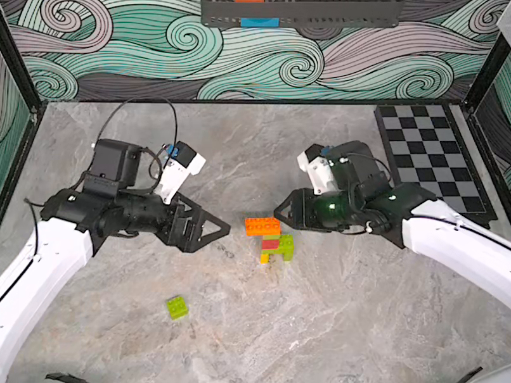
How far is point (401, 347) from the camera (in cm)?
83.7
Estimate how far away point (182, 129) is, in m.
1.18
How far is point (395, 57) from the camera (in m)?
1.18
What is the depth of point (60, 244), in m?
0.52
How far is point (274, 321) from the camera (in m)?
0.86
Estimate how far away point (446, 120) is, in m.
1.14
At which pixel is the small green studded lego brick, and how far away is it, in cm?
(177, 308), 87.1 cm
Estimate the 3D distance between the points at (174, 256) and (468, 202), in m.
0.64
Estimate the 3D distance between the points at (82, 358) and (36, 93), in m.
0.72
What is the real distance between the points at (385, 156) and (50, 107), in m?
0.87
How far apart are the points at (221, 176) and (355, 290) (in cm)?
38.5
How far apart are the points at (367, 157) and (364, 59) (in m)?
0.59
